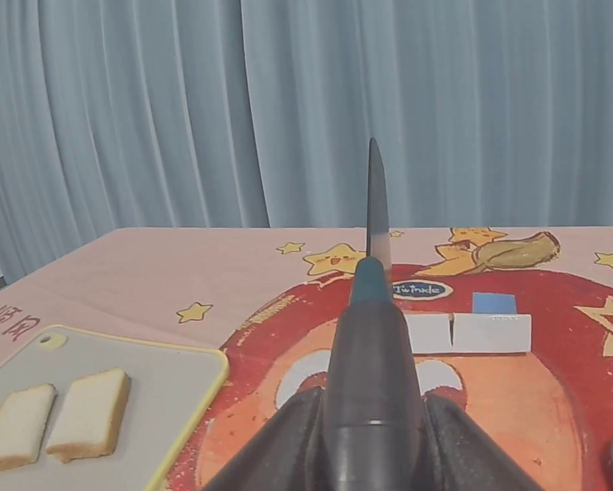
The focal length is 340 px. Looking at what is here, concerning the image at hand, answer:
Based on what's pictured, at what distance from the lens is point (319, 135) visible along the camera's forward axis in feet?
3.10

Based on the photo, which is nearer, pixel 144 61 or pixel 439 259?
pixel 439 259

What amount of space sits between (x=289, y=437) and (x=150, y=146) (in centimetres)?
137.6

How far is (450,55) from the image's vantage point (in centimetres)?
72.7

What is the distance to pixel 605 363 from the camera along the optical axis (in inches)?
6.64

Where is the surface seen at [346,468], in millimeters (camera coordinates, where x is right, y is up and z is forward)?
(6, -45, 63)

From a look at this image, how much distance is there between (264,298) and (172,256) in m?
0.22

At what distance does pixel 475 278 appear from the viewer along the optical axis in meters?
0.31

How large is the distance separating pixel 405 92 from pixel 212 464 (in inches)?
33.95

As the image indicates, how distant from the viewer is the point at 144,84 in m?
1.13

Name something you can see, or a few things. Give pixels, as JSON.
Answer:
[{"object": "knife", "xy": [377, 217]}]

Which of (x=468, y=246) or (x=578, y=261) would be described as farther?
(x=468, y=246)

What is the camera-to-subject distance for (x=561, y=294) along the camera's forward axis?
24.7cm

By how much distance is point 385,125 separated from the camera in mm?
875

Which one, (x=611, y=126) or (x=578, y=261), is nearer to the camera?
(x=578, y=261)

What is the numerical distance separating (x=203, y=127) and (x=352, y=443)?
1168 millimetres

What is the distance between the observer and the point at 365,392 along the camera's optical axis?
0.07 meters

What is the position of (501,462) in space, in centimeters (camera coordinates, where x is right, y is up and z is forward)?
(3.6, -4.4, 5.4)
